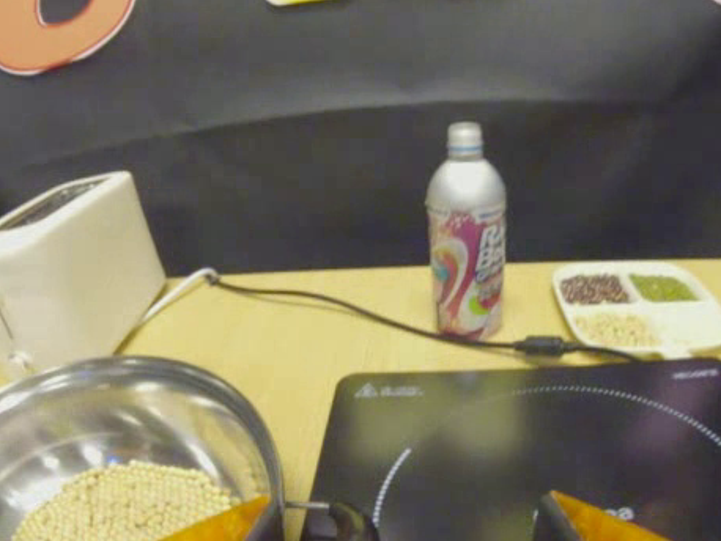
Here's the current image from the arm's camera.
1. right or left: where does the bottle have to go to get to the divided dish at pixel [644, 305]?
Right
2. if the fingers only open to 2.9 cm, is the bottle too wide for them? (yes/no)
Yes
